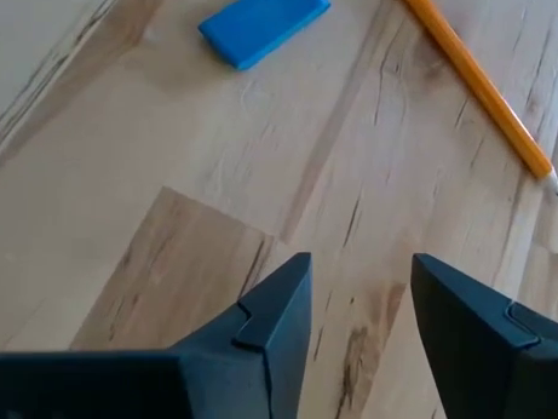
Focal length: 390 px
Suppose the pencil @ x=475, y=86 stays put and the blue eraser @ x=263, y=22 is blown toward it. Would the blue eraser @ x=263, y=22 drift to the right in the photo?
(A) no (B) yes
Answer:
B
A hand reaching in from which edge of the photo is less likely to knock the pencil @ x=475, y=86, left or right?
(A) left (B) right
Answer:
A
